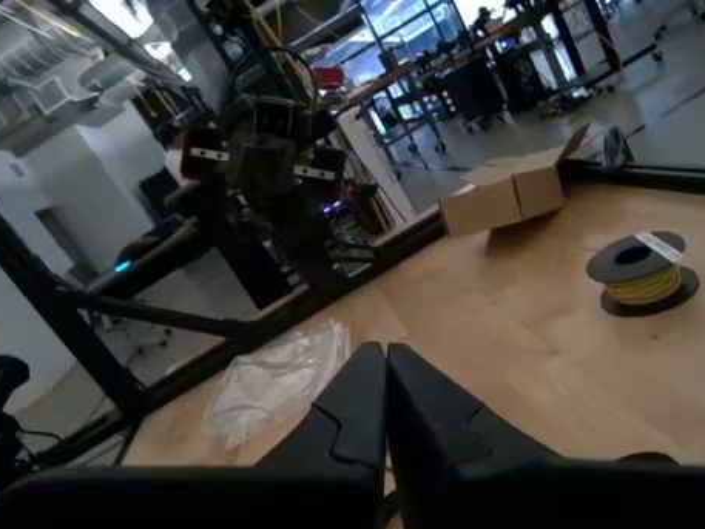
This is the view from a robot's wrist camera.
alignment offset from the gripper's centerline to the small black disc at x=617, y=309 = right 21 centimeters; down 10 centimeters
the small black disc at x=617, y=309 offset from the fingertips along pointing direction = 26 centimeters
